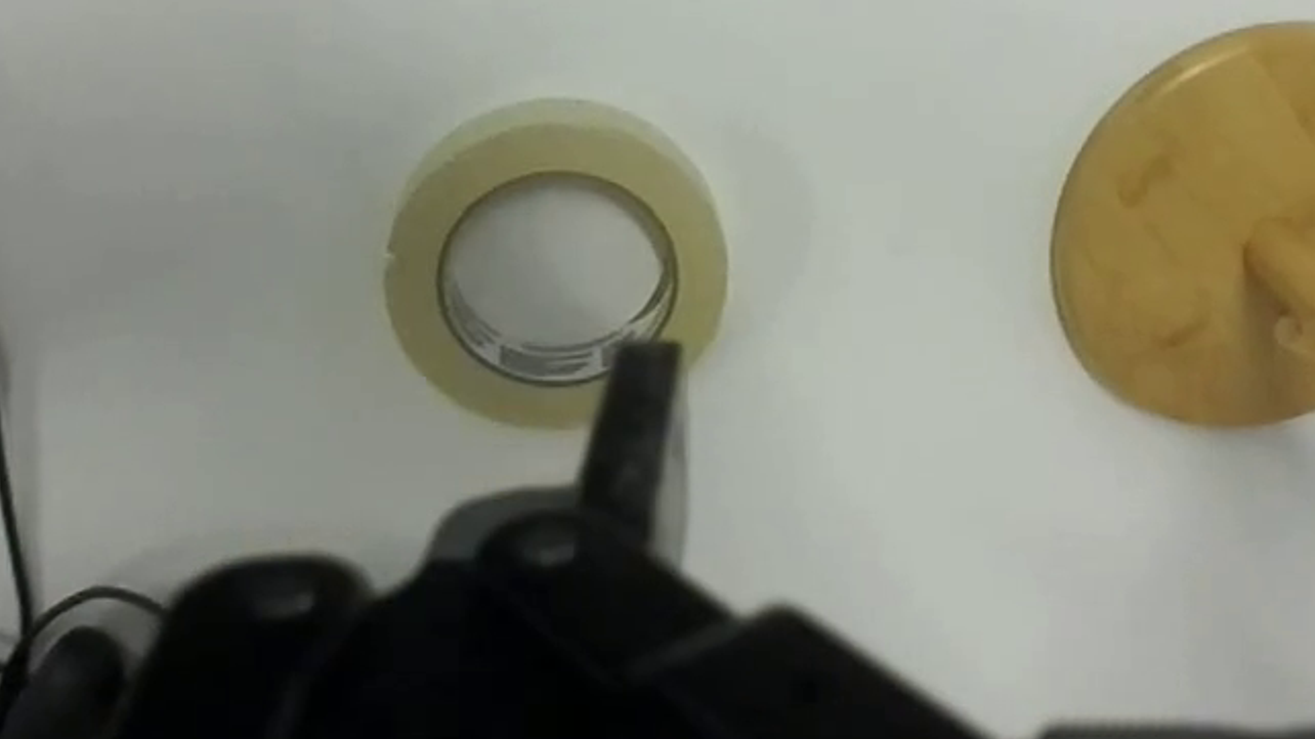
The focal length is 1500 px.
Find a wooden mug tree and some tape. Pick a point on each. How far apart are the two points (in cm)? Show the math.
Wooden mug tree: pixel (1273, 183), depth ≈ 55.3 cm
Tape: pixel (527, 383), depth ≈ 53.2 cm
Gap across the image ≈ 28.0 cm
Depth gap = 55.3 - 53.2 = 2.1 cm
Distance = √(gap across the image² + depth gap²) = √(28.0² + 2.1²) = 28.1 cm
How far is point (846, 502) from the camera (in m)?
0.60
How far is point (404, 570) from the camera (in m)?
0.58
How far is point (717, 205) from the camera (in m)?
0.54
